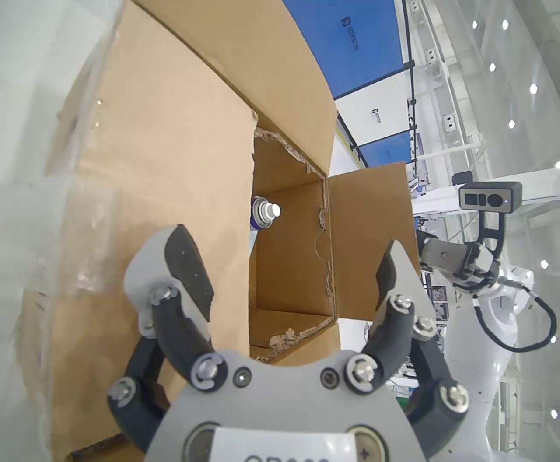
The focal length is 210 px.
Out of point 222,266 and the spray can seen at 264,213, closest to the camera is point 222,266.
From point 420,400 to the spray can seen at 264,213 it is 23.9 cm.
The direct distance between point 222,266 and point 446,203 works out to 604.7 cm.
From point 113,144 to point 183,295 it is 8.5 cm.
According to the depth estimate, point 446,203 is 478.2 cm from the camera.
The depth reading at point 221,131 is 16.1 cm.
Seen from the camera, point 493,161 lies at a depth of 446.3 cm.
